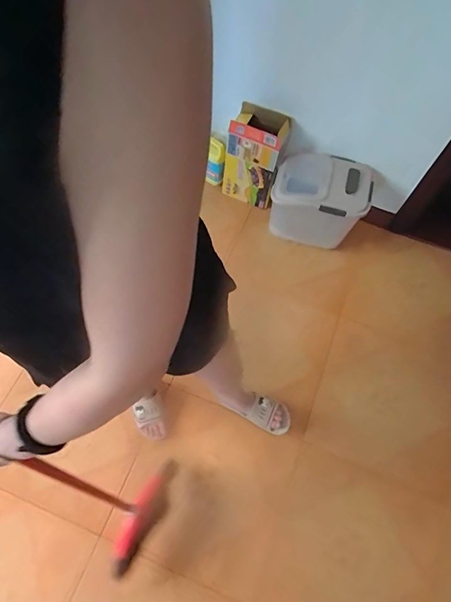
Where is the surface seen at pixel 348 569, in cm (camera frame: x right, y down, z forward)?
(37.0, 80.6, 116.2)

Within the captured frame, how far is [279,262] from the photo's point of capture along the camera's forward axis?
158.7 cm

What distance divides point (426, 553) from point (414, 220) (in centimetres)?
117.6

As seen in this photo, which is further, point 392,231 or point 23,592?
point 392,231

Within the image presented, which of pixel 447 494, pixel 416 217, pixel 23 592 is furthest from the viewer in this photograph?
pixel 416 217

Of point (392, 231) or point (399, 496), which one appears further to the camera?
point (392, 231)

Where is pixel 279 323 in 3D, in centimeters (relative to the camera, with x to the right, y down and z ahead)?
(21.7, 8.9, 154.2)

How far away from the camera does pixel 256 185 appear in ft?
4.93

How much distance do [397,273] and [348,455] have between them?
2.350 ft

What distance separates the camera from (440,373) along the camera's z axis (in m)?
1.42

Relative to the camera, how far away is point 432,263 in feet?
4.97

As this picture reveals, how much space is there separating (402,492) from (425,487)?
0.08 m

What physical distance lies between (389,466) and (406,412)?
0.20m

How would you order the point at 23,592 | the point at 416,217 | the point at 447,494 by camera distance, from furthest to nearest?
the point at 416,217 > the point at 447,494 > the point at 23,592

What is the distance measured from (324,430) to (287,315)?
1.486ft

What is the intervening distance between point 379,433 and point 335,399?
18.3 cm

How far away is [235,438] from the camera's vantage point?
52.01 inches

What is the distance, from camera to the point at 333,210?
4.348 ft

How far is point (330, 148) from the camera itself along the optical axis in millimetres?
1328

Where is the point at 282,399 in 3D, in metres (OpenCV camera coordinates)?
(0.210, 0.363, 1.423)

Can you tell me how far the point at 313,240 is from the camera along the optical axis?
1.54 meters

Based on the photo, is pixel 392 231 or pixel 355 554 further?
pixel 392 231

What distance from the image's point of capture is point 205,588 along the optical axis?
1.11 m
